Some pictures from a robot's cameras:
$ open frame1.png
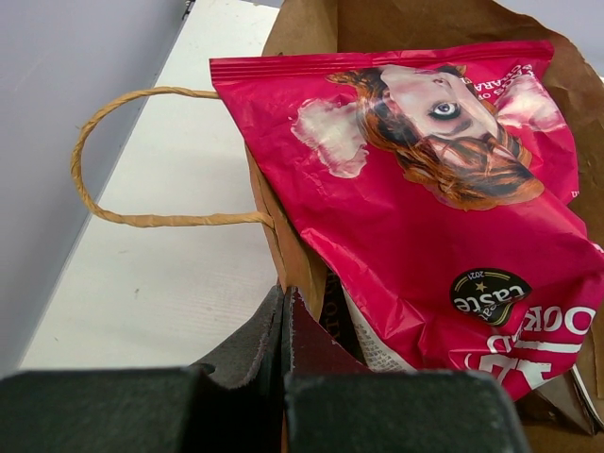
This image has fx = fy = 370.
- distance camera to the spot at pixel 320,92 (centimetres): 17
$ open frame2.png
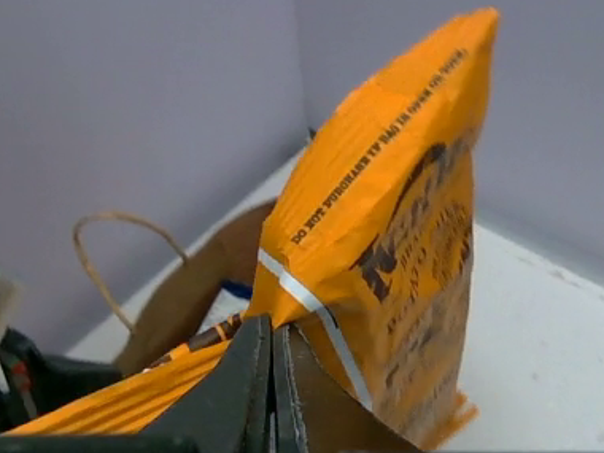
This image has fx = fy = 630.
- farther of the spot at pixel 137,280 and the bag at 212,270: spot at pixel 137,280
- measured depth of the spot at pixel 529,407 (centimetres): 69
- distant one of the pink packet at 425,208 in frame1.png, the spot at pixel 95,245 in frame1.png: spot at pixel 95,245 in frame1.png
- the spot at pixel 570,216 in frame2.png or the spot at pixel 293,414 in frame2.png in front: spot at pixel 293,414 in frame2.png
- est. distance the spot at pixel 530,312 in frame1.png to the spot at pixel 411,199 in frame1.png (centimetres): 7
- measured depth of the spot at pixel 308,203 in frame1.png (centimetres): 17
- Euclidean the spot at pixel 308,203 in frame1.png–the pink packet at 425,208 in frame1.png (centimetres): 5
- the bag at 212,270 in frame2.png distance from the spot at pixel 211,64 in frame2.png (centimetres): 36
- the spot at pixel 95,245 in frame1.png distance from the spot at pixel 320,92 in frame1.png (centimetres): 34
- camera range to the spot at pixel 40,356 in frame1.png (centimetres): 35
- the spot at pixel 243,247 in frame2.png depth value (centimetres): 58
